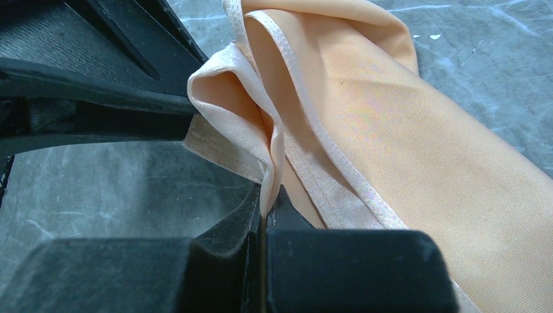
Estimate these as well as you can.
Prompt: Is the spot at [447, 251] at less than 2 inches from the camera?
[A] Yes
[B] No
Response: [B] No

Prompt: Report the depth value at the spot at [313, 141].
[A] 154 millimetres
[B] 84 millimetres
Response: [A] 154 millimetres

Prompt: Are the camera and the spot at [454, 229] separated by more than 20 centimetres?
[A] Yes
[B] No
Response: [B] No

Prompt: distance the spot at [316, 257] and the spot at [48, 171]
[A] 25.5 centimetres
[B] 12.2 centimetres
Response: [A] 25.5 centimetres

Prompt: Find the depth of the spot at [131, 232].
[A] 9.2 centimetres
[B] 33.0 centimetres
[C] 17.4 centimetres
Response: [C] 17.4 centimetres

